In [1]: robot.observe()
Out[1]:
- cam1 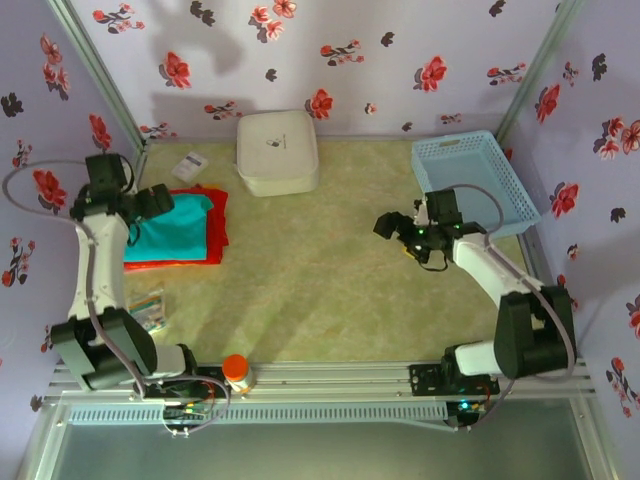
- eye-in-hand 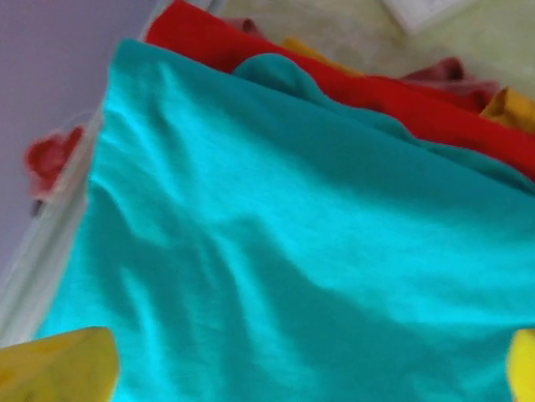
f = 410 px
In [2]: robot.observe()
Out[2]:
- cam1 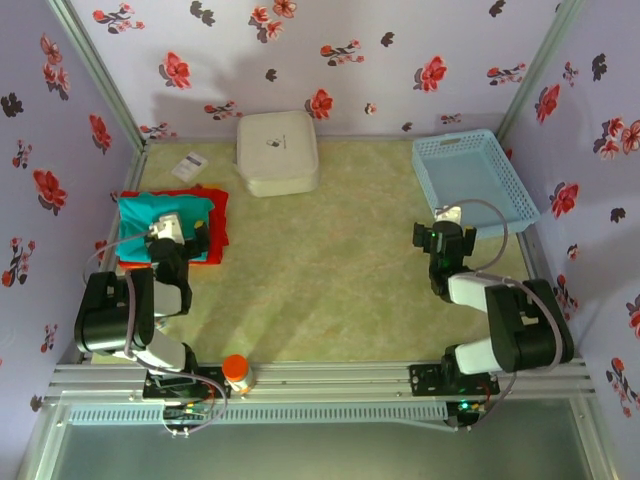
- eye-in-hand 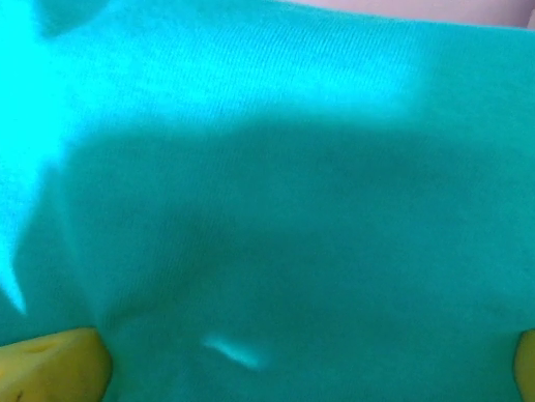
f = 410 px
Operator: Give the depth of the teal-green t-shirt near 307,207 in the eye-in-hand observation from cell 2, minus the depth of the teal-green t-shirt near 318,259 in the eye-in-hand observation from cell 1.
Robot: -9 centimeters.
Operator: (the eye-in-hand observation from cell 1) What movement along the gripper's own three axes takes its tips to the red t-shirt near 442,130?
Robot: Right 6 centimeters, up 1 centimeter and forward 12 centimeters.
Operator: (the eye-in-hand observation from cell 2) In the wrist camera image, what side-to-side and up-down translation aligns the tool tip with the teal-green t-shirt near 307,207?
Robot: Left 0 centimeters and up 3 centimeters.
